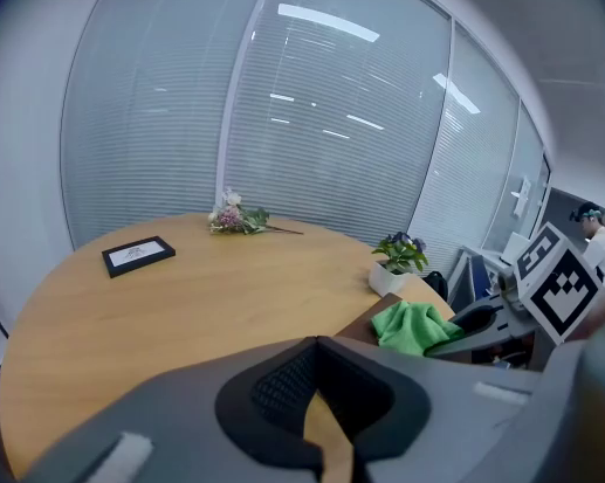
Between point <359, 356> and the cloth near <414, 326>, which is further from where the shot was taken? cloth near <414, 326>
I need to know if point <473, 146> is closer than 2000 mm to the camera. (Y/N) Y.
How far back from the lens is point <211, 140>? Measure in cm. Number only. 67.2
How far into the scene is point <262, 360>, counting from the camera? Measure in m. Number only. 0.075
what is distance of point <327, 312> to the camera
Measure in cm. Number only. 29.3
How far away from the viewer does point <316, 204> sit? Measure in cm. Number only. 86.9
